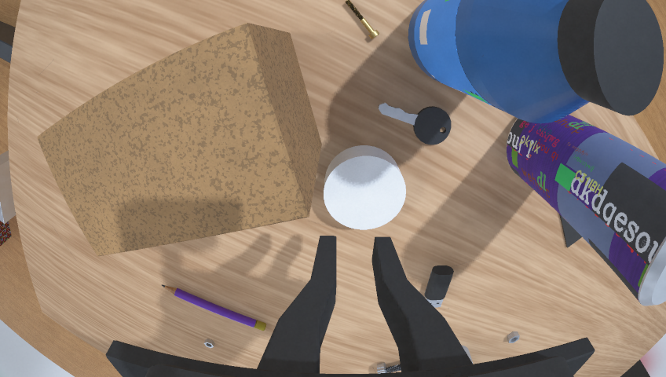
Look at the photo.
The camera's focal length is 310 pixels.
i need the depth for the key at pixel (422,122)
17.3 cm or so.

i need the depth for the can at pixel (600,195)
9.3 cm or so.

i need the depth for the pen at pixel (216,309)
24.5 cm or so.

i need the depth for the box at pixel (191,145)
9.6 cm or so.

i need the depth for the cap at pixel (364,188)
17.5 cm or so.

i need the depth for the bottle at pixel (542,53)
6.0 cm or so.

